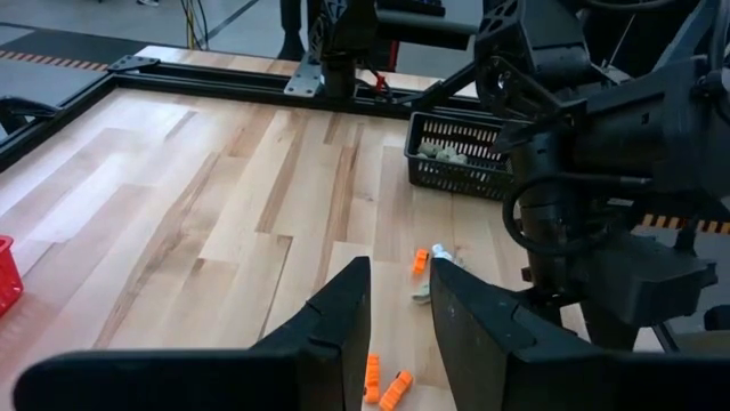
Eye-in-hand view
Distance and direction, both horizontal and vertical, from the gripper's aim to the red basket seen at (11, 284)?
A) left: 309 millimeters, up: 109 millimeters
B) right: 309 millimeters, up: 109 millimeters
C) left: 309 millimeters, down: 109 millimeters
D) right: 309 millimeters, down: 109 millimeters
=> C) left: 309 millimeters, down: 109 millimeters
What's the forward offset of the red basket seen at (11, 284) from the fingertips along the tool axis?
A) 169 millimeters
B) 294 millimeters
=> A) 169 millimeters
